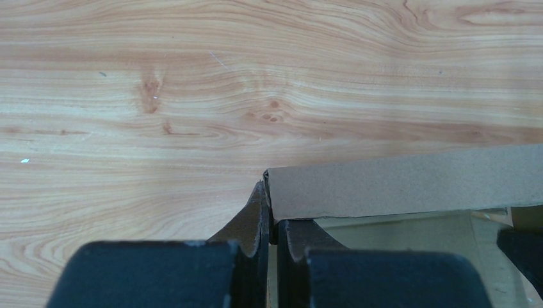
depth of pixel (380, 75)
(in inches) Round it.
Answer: Roughly 8 inches.
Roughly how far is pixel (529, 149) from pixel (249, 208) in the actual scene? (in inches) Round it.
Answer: Roughly 4 inches.
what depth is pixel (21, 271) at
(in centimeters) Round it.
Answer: Roughly 18 centimeters.
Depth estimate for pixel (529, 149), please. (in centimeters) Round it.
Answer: Roughly 10 centimeters.
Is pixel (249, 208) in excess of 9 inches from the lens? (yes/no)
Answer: No.
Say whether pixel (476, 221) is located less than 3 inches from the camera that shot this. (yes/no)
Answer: No.
